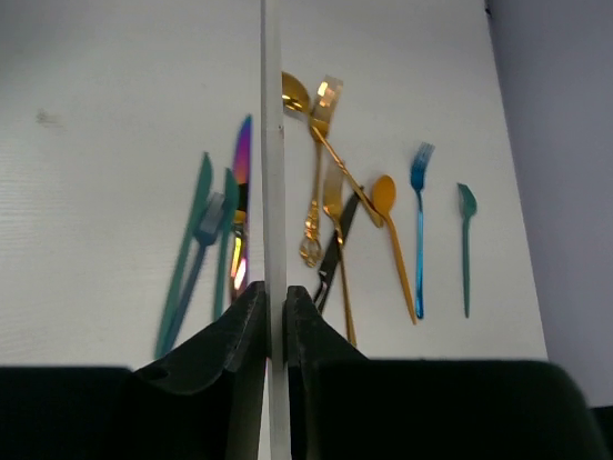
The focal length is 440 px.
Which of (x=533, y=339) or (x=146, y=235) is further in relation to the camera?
(x=533, y=339)

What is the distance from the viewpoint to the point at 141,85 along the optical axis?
0.380m

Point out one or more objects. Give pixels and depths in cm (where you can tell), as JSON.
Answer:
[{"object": "cutlery", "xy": [314, 191], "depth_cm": 45.9}, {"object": "thin white stick", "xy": [271, 138]}, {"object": "gold spoons", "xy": [384, 196], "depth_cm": 50.2}]

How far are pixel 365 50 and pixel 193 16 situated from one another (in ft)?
0.706

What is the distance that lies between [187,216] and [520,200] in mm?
510

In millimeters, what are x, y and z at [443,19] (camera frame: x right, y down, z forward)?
(195, -299, 626)

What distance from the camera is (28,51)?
336 mm

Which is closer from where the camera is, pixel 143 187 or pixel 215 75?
pixel 143 187

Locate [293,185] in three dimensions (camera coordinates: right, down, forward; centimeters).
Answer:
(-1.3, -4.6, 44.8)

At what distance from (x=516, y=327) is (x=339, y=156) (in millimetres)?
359

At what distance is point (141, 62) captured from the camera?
38.3 cm

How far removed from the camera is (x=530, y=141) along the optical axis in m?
0.688

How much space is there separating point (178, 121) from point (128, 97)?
4.6cm

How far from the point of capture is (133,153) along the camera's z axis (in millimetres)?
367

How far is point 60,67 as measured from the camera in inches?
13.66

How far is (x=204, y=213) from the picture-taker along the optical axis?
1.284 ft

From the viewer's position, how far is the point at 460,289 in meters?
0.556
